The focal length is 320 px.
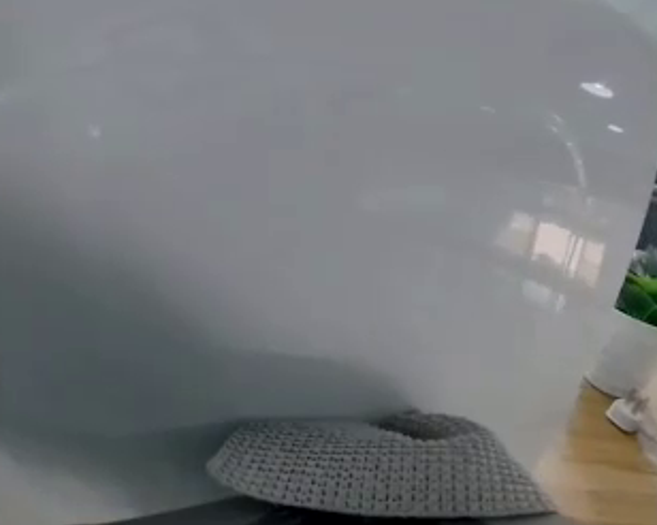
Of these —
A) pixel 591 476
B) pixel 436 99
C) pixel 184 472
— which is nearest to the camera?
pixel 436 99

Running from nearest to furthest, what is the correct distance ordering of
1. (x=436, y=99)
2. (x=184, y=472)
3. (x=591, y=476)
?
(x=436, y=99) → (x=184, y=472) → (x=591, y=476)

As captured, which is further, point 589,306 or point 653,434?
point 653,434

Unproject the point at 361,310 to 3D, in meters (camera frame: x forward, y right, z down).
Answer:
(0.079, 0.008, 0.012)

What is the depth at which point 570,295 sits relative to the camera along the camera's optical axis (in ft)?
0.292

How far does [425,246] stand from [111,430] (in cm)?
10.2

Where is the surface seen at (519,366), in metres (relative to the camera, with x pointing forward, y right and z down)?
(0.095, 0.066, 0.035)

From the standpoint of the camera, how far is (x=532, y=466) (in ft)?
0.417

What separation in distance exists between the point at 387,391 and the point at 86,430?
0.300 feet

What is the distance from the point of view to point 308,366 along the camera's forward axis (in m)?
0.082

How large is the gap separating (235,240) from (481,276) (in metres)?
0.063

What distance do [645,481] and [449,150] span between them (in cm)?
31.5

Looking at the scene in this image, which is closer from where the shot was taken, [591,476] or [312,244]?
[312,244]

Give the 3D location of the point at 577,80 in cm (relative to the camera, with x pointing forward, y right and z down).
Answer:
(6.8, 6.4, -5.2)

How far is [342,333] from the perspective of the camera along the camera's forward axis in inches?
3.16

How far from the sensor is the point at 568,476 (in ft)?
0.566

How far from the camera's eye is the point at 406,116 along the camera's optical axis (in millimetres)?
67

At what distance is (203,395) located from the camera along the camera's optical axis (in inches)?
3.15

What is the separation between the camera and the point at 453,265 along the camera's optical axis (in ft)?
0.259

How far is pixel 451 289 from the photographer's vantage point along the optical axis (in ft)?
0.267

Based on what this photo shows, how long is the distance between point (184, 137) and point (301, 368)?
0.196 feet

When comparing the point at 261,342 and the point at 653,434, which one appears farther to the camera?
the point at 653,434

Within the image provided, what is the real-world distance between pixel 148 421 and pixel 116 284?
4.1 centimetres
